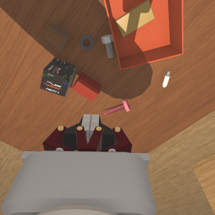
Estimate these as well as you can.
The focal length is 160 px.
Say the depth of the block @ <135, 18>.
approximately 360 millimeters
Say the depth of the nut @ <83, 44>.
approximately 406 millimeters
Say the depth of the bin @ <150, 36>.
approximately 402 millimeters
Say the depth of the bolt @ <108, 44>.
approximately 401 millimeters
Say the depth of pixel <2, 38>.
approximately 415 millimeters
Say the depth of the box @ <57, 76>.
approximately 376 millimeters
